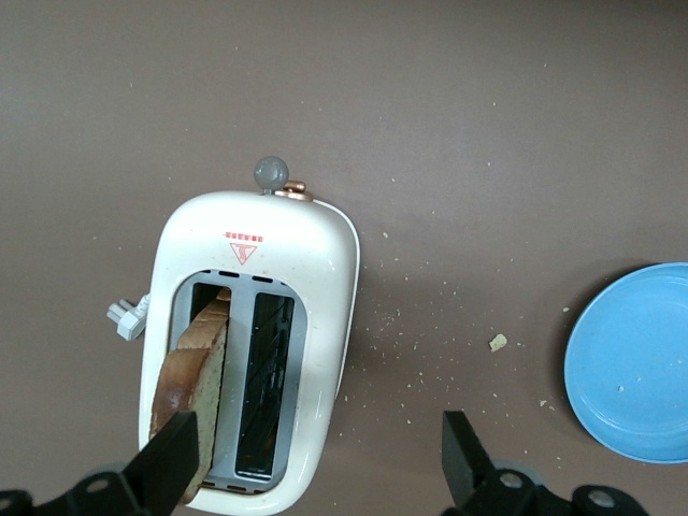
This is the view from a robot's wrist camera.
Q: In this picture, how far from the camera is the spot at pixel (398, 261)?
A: I'd estimate 421 mm.
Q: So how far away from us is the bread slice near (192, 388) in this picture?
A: Somewhere near 218 mm.
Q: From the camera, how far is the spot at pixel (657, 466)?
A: Estimated at 431 mm.
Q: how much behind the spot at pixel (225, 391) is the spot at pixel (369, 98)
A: The gap is 127 mm.
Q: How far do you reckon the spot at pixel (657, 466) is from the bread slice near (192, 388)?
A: Best guess: 479 mm.
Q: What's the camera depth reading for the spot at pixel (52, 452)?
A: Somewhere near 465 mm.
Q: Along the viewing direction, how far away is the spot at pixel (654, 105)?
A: Looks like 392 mm.
